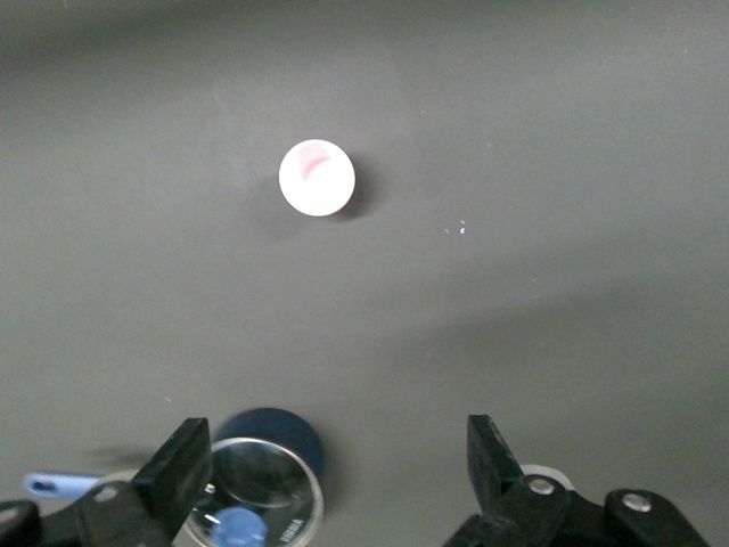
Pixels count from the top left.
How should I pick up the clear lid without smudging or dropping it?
Grip it by its knob
Depth of the blue knob at pixel 237,528 from the viewer?
~523 millimetres
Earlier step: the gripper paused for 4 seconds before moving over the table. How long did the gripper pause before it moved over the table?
It paused for 4 seconds.
What is the depth value of the point at pixel 317,178?
~483 millimetres
How far off is the dark blue pot at pixel 275,438 from whoever took this picture?
~524 millimetres
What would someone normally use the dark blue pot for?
Cooking food
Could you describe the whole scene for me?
A plain grey surface is seen from above, with a small round white object with a pinkish patch in its middle sitting on it. Near the bottom is a dark blue pot with a clear lid and a blue knob, and a light blue handle sticks out to its left. Two black gripper fingers reach in from the bottom edge.
